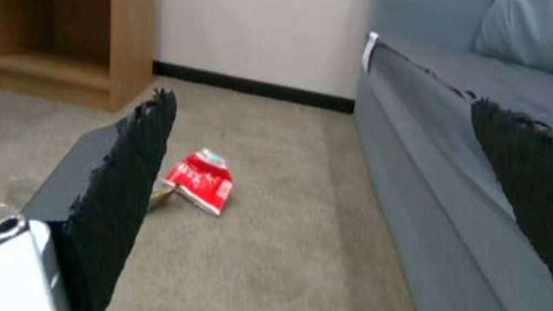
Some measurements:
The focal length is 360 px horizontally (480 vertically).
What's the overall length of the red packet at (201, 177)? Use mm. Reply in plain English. Measured along its longest side, the red packet at (201, 177) is about 139 mm.
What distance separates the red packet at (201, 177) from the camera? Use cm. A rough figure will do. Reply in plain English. Seen from the camera, the red packet at (201, 177) lies at a depth of 82 cm.
